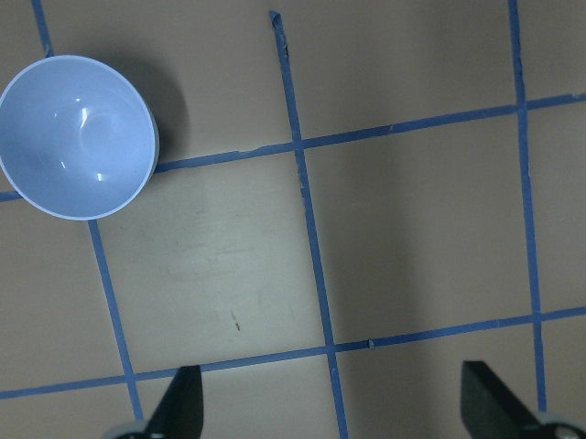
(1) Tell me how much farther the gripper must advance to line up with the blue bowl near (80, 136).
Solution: Around 30.0 cm.
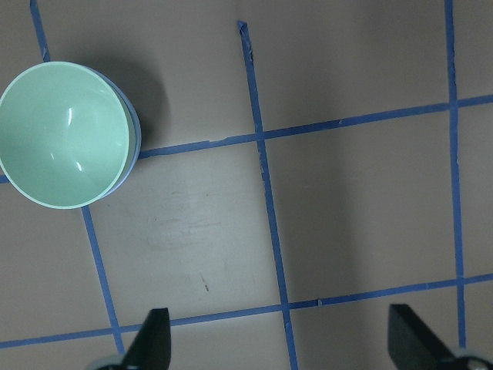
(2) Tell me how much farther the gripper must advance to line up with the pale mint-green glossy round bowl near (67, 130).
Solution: Around 28.8 cm.
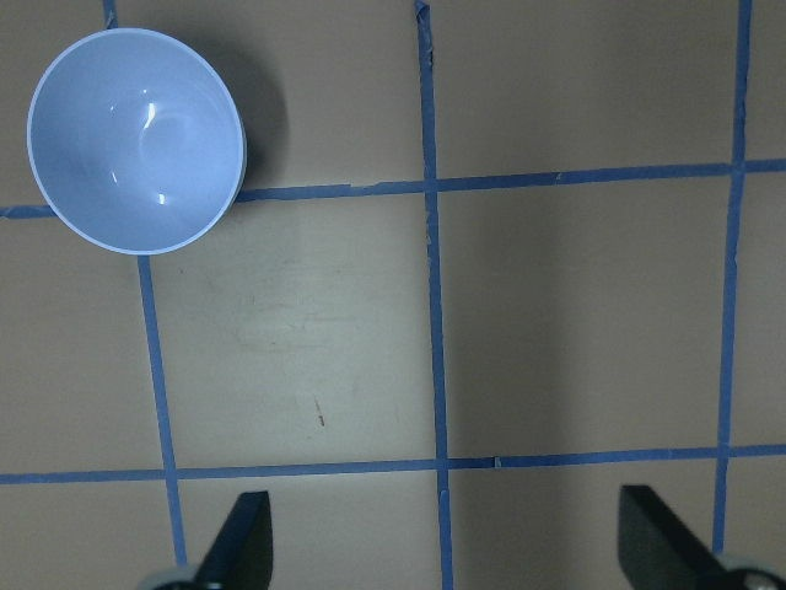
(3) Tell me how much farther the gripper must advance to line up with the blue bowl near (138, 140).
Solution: Around 30.0 cm.
